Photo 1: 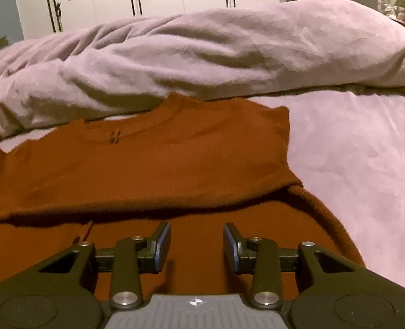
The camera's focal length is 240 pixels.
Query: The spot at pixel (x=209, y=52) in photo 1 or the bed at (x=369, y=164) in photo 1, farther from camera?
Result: spot at pixel (x=209, y=52) in photo 1
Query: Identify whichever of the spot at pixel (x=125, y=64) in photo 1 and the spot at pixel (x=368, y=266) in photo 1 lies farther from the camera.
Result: spot at pixel (x=125, y=64) in photo 1
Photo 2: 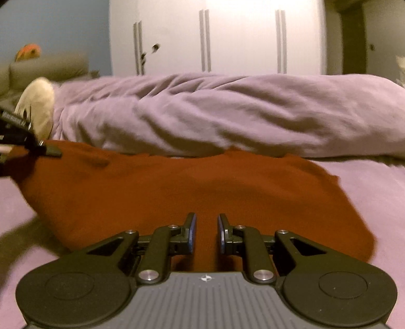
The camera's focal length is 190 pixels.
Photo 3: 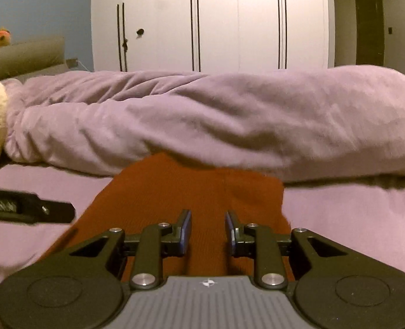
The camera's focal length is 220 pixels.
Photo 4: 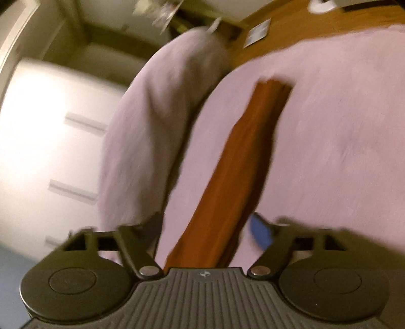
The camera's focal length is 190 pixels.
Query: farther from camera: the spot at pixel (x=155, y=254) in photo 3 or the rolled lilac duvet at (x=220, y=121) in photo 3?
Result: rolled lilac duvet at (x=220, y=121) in photo 3
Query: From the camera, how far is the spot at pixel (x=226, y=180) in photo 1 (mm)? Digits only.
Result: 235
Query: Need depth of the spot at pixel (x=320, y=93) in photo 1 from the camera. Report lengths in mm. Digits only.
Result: 396
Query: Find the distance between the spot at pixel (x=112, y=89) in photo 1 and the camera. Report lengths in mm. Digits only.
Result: 391
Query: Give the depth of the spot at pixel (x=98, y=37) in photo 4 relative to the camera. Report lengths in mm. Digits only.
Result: 2440
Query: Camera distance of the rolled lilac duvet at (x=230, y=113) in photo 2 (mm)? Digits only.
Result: 377
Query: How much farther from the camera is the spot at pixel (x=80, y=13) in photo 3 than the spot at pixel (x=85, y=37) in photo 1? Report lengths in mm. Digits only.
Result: 1171
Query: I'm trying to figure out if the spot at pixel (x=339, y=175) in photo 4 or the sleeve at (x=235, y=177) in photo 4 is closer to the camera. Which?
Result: spot at pixel (x=339, y=175) in photo 4
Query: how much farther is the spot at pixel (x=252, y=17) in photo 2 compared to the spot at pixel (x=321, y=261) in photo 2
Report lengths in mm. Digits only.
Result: 1503
